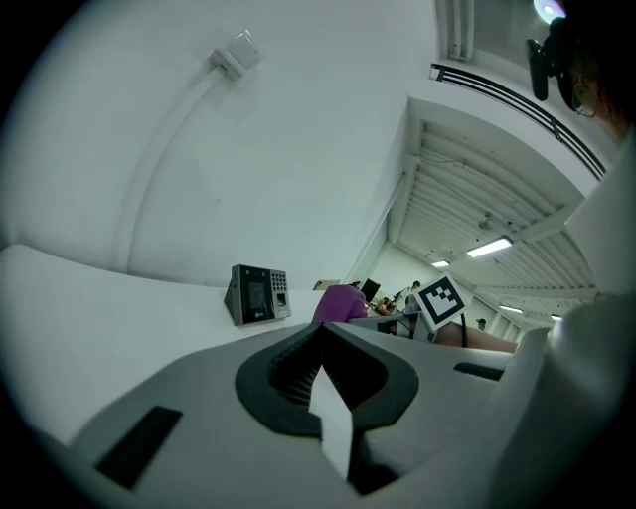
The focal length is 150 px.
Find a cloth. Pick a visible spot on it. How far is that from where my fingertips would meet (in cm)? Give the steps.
Where the fingertips would meet: at (329, 321), depth ≈ 11.0 cm
Cloth: at (340, 302), depth ≈ 26.6 cm
Forward = object depth - fingertip depth = 26.6 - 11.0 = 15.6 cm
Right of the fingertips ≈ 3.1 cm
Down from the fingertips ≈ 4.0 cm
Distance = sqrt(forward^2 + right^2 + down^2) = sqrt(15.6^2 + 3.1^2 + 4.0^2) = 16.4 cm
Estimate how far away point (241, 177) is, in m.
0.348
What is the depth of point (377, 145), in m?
0.848
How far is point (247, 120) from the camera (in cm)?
27.3
